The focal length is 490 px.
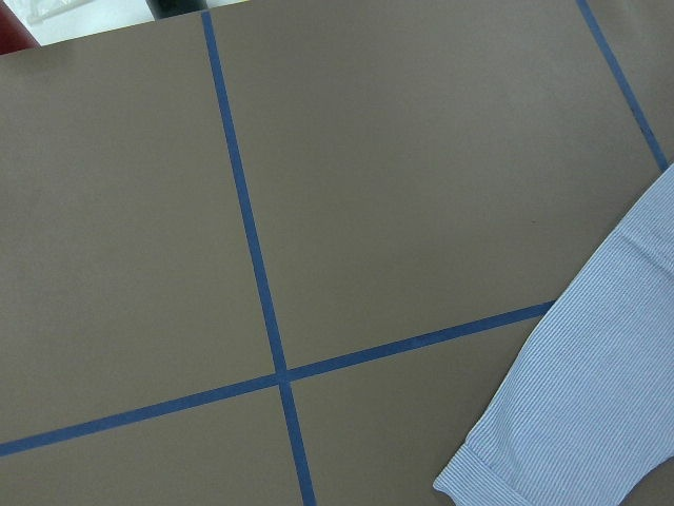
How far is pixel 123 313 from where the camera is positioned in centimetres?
44.0

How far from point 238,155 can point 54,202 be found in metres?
0.183

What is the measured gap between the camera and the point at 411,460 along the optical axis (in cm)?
40.3

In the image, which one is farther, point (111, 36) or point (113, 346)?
point (111, 36)

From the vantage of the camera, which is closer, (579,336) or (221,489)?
(221,489)

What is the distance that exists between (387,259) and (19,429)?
0.348 m

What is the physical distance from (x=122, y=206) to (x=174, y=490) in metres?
0.260

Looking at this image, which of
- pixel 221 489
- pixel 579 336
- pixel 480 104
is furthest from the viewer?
pixel 480 104

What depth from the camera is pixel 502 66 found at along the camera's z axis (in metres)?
0.509

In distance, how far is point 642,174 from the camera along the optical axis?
0.473 metres

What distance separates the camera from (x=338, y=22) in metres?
0.528

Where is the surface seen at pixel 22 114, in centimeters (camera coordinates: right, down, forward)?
(-32.4, -14.5, 50.1)

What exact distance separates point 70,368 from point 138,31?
1.171 feet

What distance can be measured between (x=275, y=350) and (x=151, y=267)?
14.0 cm

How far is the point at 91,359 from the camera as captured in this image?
42.9 centimetres

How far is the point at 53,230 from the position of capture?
46.4 cm

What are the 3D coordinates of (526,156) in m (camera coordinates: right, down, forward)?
(0.185, -0.097, 0.480)

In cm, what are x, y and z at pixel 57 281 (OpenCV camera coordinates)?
(-25.7, 2.4, 45.0)

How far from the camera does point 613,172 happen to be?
0.474 m

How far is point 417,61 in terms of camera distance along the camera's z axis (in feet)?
1.682

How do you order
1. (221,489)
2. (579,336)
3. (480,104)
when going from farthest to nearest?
(480,104) > (579,336) > (221,489)

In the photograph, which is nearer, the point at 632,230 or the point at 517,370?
the point at 517,370

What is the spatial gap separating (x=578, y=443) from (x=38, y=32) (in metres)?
0.794
